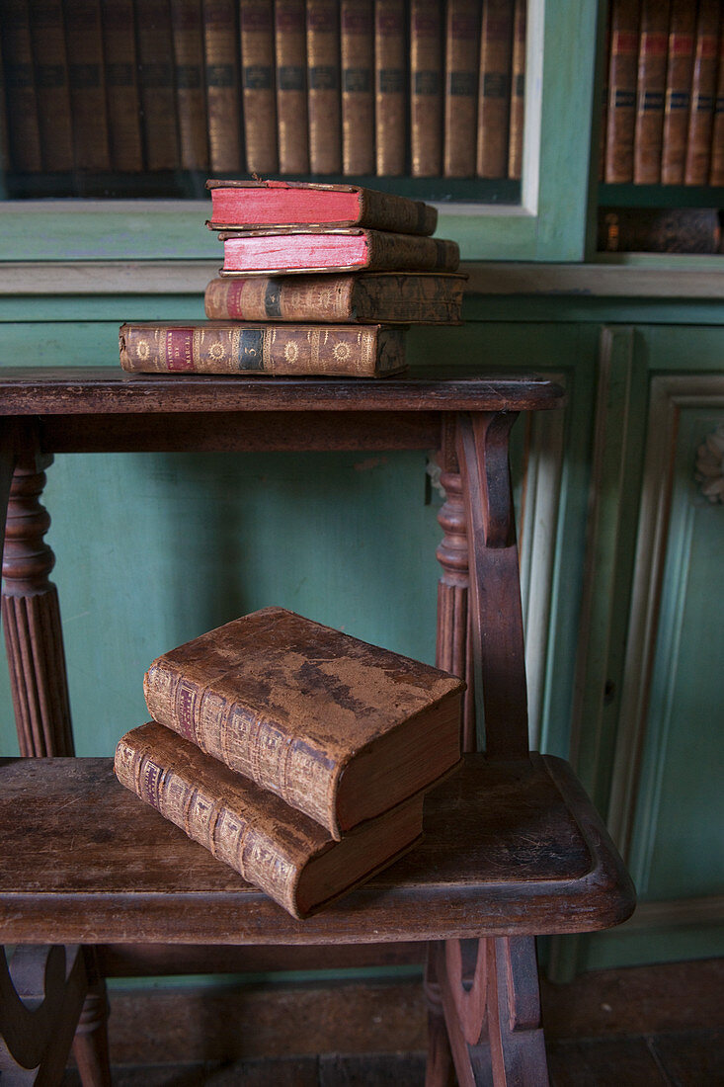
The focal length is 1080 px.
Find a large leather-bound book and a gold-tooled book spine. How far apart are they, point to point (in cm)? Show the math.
Large leather-bound book: at (311, 714), depth: about 72.2 cm
Gold-tooled book spine: at (218, 811), depth: about 74.6 cm
Offset in the image plane: about 9.6 cm
Depth offset = 74.6 - 72.2 = 2.4 cm
Distance = sqrt(offset in the image plane^2 + depth offset^2) = sqrt(9.6^2 + 2.4^2) = 9.9 cm
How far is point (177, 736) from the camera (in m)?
0.814
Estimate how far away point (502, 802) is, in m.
0.842
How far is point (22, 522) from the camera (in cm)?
99.4
